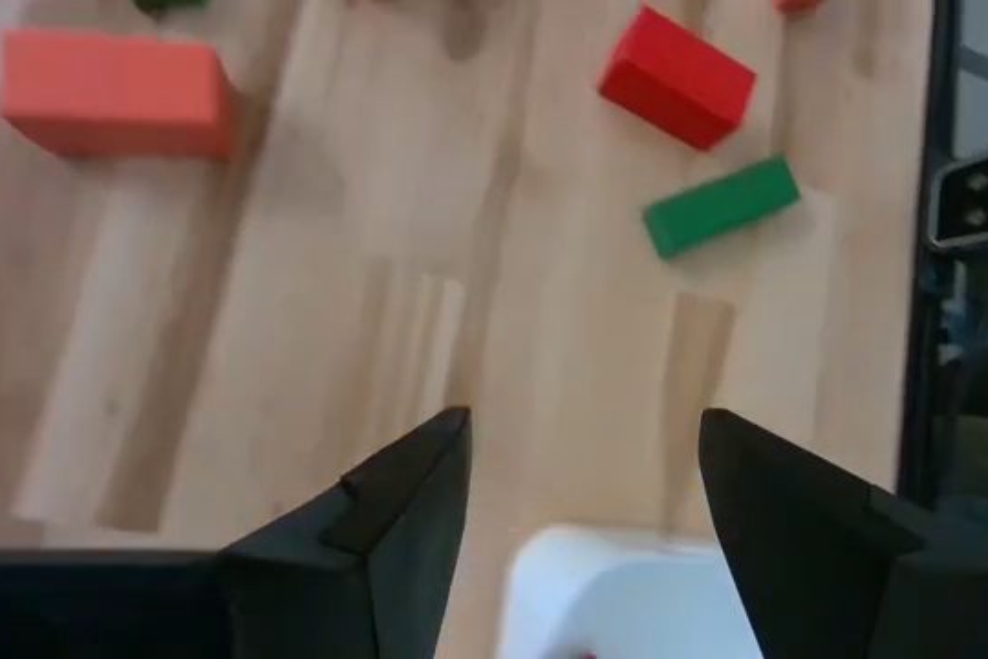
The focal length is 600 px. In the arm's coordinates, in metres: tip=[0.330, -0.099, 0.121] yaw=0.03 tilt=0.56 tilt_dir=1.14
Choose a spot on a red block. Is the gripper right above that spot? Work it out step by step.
Red block: pixel (674, 79)
Where the gripper would land: (479, 429)
Offset right in the picture ≈ 0.075 m
Offset up in the picture ≈ 0.144 m
Picture right, in the arm's axes = (cos(yaw), sin(yaw)) = (cos(0.03), sin(0.03)) = (1.000, 0.030)
Picture up, in the arm's axes = (-sin(yaw), cos(yaw)) = (-0.030, 1.000)
Move = offset right · picture right + offset up · picture up = 0.075 · (1.000, 0.030) + 0.144 · (-0.030, 1.000) = (0.071, 0.146) m
New position = tip + move = (0.330, -0.099) + (0.071, 0.146) = (0.401, 0.047) m
Distance to move = √(0.071² + 0.146²) = 0.162 m
Lined up (within 0.02 m)? 0.162 ≥ 0.02, so no
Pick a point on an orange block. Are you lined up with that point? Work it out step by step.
Orange block: pixel (105, 94)
Where the gripper would land: (479, 429)
Offset right in the picture ≈ -0.128 m
Offset up in the picture ≈ 0.108 m
Picture right, in the arm's axes = (cos(yaw), sin(yaw)) = (cos(0.03), sin(0.03)) = (1.000, 0.030)
Picture up, in the arm's axes = (-sin(yaw), cos(yaw)) = (-0.030, 1.000)
Move = offset right · picture right + offset up · picture up = -0.128 · (1.000, 0.030) + 0.108 · (-0.030, 1.000) = (-0.131, 0.104) m
New position = tip + move = (0.330, -0.099) + (-0.131, 0.104) = (0.199, 0.005) m
Distance to move = √((-0.131)² + 0.104²) = 0.167 m
Lined up (within 0.02 m)? 0.167 ≥ 0.02, so no
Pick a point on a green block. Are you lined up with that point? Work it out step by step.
Green block: pixel (734, 200)
Where the gripper would land: (479, 429)
Offset right in the picture ≈ 0.112 m
Offset up in the picture ≈ 0.101 m
Picture right, in the arm's axes = (cos(yaw), sin(yaw)) = (cos(0.03), sin(0.03)) = (1.000, 0.030)
Picture up, in the arm's axes = (-sin(yaw), cos(yaw)) = (-0.030, 1.000)
Move = offset right · picture right + offset up · picture up = 0.112 · (1.000, 0.030) + 0.101 · (-0.030, 1.000) = (0.109, 0.104) m
New position = tip + move = (0.330, -0.099) + (0.109, 0.104) = (0.439, 0.005) m
Distance to move = √(0.109² + 0.104²) = 0.151 m
Lined up (within 0.02 m)? 0.151 ≥ 0.02, so no
